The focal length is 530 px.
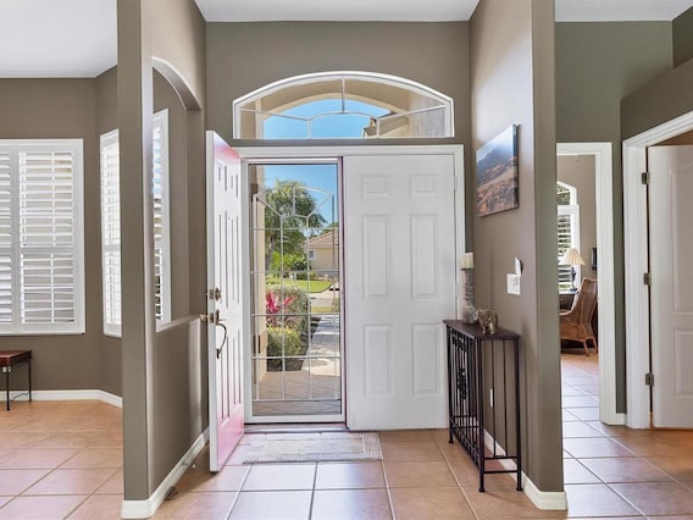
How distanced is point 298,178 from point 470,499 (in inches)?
109

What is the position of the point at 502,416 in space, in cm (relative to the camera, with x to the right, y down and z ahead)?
(101, 101, 341)

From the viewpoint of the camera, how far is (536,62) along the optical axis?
2753 mm

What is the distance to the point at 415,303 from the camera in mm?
4098

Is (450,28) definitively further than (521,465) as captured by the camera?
Yes

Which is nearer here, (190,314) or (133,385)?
(133,385)

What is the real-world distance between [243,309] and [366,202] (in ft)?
4.34

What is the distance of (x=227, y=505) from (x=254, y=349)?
1.70 meters

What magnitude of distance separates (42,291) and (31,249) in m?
0.41

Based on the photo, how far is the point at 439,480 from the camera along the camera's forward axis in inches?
122

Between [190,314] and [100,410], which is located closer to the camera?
[190,314]

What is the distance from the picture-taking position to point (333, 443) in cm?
376

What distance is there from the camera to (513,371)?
10.4 feet

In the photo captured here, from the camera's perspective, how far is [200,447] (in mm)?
3716

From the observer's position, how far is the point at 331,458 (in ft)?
11.5

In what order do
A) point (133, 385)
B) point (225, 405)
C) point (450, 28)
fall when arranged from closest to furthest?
point (133, 385) < point (225, 405) < point (450, 28)

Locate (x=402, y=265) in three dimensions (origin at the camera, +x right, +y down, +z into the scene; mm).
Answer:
(432, 43, 4099)

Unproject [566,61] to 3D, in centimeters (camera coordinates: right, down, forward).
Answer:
(172, -155, 411)

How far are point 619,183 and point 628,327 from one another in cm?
111

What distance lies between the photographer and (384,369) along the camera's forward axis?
4084mm

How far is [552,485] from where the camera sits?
2.73 meters

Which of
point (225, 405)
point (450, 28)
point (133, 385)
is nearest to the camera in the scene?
point (133, 385)

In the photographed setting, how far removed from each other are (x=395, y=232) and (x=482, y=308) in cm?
87
